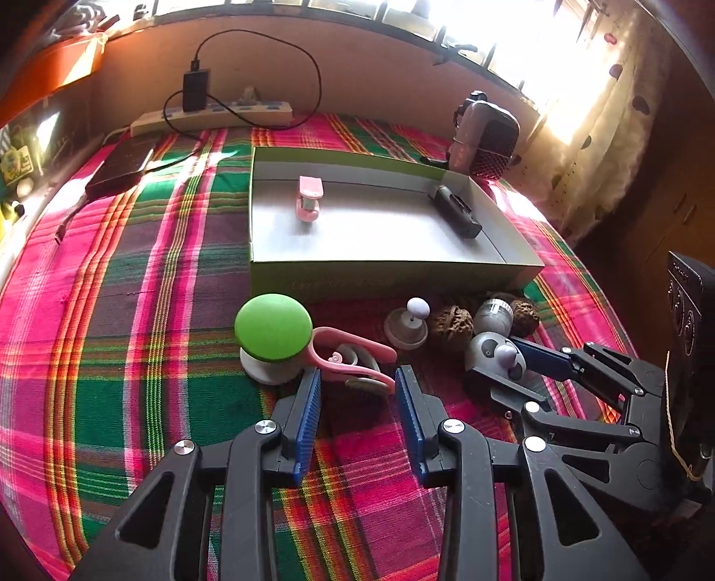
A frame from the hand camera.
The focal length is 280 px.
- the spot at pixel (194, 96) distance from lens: 26.0 cm.
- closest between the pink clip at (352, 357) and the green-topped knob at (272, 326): The green-topped knob.
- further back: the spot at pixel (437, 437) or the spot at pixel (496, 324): The spot at pixel (496, 324).
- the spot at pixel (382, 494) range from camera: 10.5 cm.
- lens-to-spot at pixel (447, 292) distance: 19.3 cm.
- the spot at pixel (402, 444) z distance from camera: 12.3 cm.
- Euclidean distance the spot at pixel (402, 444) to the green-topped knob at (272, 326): 8.5 cm.
